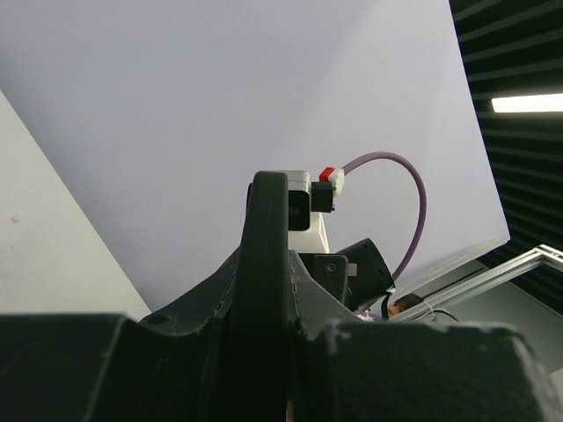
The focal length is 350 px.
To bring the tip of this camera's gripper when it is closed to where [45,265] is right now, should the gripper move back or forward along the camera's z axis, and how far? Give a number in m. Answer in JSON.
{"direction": "forward", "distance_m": 0.407}

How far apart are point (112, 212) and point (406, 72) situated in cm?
76.1

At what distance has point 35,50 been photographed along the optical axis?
69.3 cm

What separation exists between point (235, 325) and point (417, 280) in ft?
3.276

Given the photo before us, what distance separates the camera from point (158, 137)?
30.02 inches

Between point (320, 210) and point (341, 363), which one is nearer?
point (341, 363)

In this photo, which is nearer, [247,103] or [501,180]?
[247,103]

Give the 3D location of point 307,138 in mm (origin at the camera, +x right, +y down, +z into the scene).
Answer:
(66, -182, 822)

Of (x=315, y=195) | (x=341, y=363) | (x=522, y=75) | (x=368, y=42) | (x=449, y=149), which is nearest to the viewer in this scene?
(x=341, y=363)

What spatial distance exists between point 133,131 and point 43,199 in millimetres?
228

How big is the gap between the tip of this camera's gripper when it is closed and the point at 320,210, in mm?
108

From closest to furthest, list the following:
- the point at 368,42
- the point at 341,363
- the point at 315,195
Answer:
the point at 341,363 → the point at 315,195 → the point at 368,42

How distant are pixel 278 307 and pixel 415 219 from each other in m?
0.922

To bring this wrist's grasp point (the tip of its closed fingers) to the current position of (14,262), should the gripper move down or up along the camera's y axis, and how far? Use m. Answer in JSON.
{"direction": "down", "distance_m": 0.053}

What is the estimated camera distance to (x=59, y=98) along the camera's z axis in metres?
0.717

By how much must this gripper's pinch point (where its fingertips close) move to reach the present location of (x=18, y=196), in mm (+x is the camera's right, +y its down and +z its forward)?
(-432, -48, 422)

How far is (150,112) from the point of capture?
0.747m

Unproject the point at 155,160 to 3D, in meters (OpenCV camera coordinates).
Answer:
(-0.279, -0.122, 0.774)

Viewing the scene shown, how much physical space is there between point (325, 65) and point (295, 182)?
24.93 inches

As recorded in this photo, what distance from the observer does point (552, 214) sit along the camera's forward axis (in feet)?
8.222

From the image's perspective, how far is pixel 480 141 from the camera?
89.7cm

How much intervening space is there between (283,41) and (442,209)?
592 millimetres

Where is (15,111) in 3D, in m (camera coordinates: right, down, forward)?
(-0.548, -0.215, 0.709)

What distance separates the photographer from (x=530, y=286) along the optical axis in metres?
3.167

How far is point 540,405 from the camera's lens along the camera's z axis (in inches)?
1.16

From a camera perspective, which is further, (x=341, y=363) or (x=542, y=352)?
(x=542, y=352)

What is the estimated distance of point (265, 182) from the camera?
12.3 centimetres
